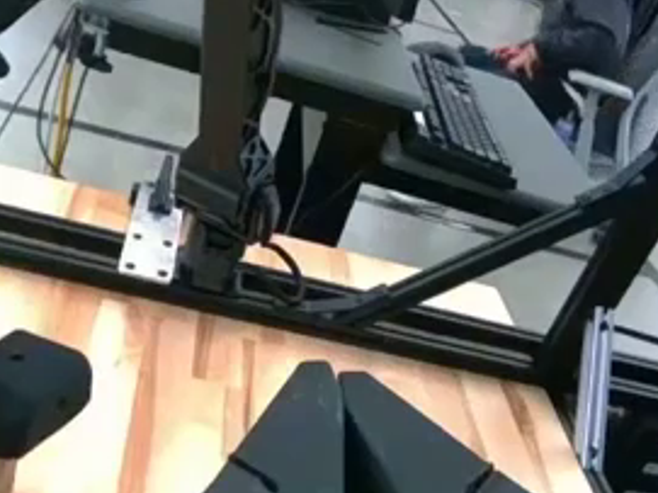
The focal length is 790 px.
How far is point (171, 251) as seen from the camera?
0.75 m

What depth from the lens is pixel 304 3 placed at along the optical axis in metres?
1.22

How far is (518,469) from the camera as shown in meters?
0.69

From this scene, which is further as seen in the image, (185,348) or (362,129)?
(362,129)

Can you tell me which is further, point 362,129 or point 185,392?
point 362,129

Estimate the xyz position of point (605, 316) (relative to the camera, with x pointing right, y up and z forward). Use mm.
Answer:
(261, -67, 765)

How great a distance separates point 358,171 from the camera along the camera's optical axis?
1.08m

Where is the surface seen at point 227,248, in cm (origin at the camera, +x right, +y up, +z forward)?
(-9.5, -0.2, 71.7)

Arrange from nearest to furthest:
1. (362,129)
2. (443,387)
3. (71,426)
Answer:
(71,426) → (443,387) → (362,129)

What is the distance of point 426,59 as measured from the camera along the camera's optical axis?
1.34m

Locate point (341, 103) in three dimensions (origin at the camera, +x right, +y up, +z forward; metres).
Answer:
(0.013, 0.182, 1.012)

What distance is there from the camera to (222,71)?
58.1 centimetres

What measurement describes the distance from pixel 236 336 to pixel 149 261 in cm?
10.9

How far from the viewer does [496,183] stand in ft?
3.48

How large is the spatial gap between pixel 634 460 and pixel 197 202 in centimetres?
54.1

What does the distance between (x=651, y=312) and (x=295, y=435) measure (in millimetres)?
3068

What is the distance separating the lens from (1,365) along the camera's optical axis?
30.9cm

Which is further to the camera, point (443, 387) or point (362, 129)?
point (362, 129)

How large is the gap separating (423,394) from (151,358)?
0.26m

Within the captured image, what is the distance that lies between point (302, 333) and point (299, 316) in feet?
0.06

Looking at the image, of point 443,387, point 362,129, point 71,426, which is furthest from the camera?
point 362,129

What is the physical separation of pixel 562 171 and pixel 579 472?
0.58m

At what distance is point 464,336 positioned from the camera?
822 millimetres
